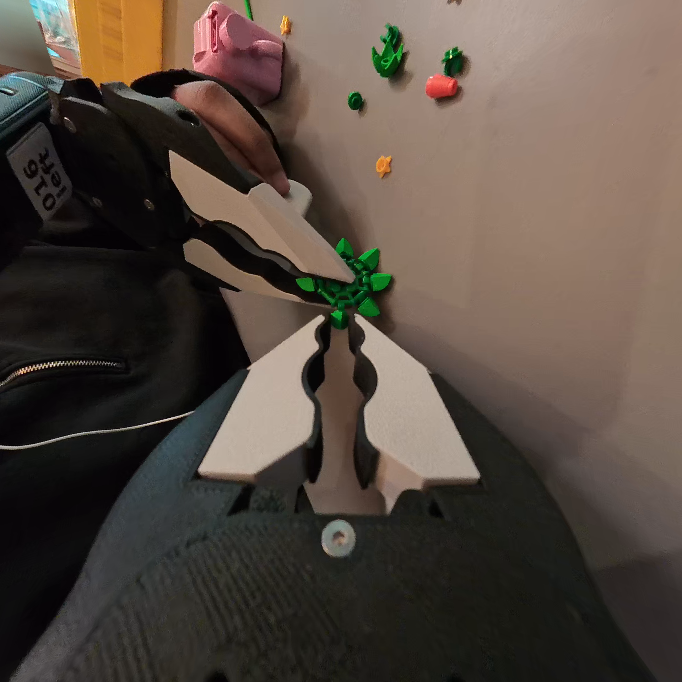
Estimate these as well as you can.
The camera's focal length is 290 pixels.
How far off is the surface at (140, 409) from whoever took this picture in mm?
278 millimeters
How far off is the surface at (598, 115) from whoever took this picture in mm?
86 millimeters
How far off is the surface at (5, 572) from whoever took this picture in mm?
196 millimeters
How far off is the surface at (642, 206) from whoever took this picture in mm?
81 millimeters
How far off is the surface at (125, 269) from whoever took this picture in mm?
345 millimeters
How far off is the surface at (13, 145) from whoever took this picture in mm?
122 millimeters
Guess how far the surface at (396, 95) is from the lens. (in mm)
138 millimeters
